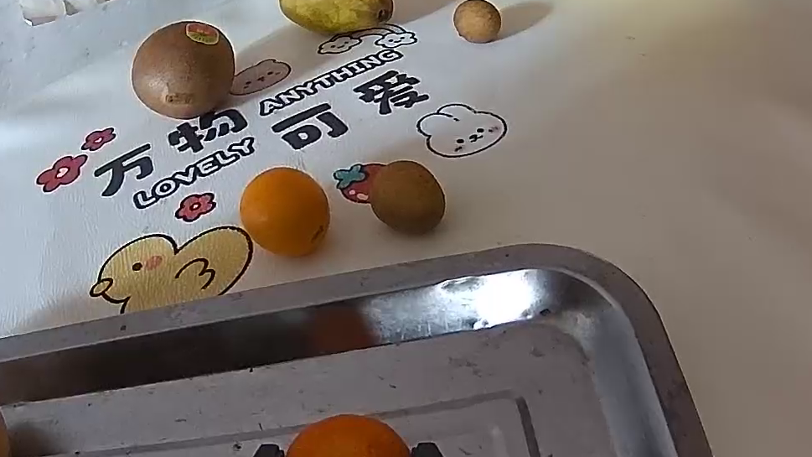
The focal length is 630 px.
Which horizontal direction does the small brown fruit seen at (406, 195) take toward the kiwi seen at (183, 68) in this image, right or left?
left
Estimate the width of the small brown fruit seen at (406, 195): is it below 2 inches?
yes
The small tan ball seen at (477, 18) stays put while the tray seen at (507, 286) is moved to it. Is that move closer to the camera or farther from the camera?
farther
